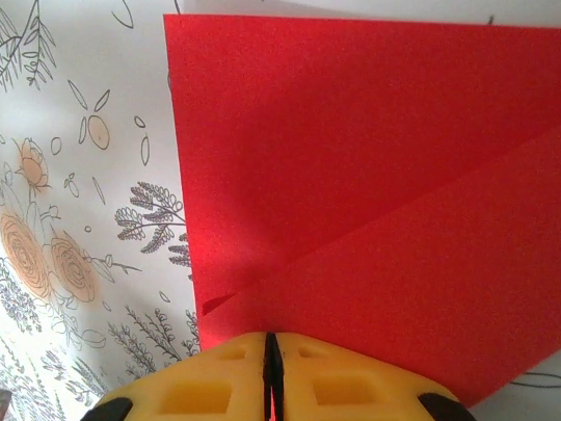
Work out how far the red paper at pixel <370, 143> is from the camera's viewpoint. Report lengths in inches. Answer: 2.5 inches.
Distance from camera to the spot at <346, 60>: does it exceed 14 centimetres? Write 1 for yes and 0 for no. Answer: 0
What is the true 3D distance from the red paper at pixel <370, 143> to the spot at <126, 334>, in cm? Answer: 11.5 centimetres.
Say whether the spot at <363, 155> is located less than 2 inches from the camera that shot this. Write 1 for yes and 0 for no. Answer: 0
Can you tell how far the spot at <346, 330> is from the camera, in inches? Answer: 3.1 inches.
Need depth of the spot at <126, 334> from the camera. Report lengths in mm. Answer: 139 millimetres.
